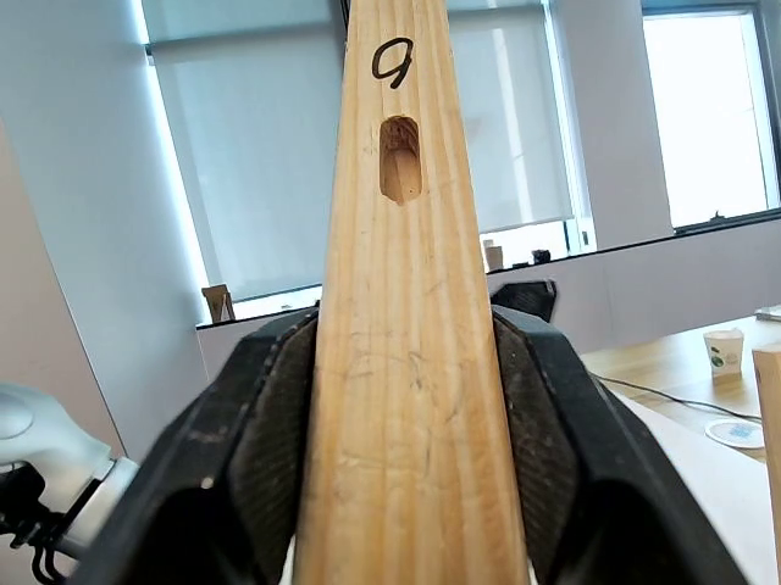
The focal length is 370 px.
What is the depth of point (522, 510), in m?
0.066
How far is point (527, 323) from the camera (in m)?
0.078
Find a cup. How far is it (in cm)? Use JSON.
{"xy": [725, 344], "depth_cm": 78.4}
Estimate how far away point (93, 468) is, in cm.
29.0
